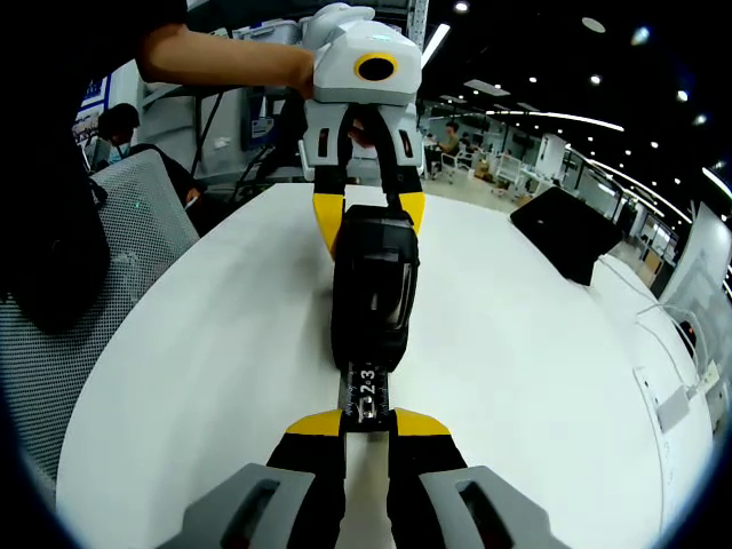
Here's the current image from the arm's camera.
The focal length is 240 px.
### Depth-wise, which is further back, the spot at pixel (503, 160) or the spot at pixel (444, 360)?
The spot at pixel (503, 160).

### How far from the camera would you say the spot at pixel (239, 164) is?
1030 mm.

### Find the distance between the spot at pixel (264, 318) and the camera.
179 mm.

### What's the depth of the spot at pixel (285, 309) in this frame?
190 mm.

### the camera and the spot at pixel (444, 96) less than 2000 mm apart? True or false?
False.

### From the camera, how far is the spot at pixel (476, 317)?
204 mm.

